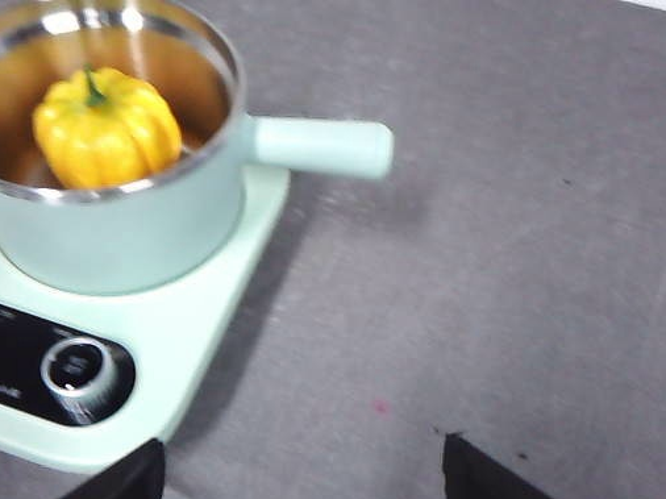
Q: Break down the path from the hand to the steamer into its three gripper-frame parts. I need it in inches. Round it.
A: left: 3 inches, up: 0 inches and forward: 7 inches
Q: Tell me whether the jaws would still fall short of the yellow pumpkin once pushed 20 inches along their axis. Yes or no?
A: no
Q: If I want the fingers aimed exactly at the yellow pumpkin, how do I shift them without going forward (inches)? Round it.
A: left: 4 inches and up: 2 inches
